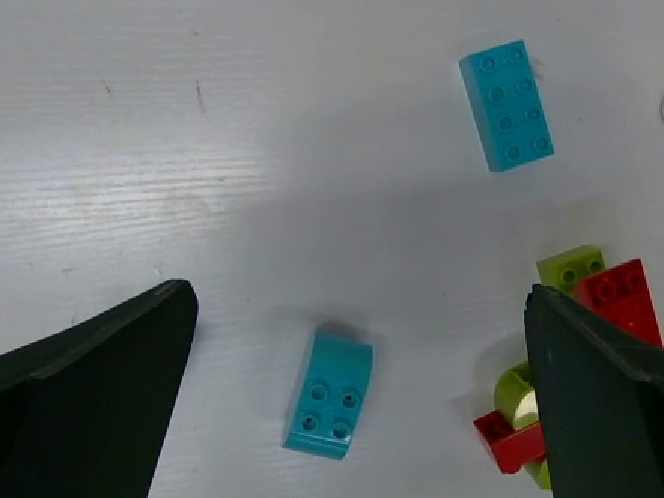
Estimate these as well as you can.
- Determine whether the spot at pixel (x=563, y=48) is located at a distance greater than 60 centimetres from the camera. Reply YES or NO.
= NO
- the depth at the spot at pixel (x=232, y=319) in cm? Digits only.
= 32.5
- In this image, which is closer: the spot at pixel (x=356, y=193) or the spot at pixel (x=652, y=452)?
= spot at pixel (x=652, y=452)
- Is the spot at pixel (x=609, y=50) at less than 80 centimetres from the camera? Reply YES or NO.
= YES
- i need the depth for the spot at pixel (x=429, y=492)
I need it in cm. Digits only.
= 34.5
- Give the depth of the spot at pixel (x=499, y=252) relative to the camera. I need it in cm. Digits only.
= 33.0
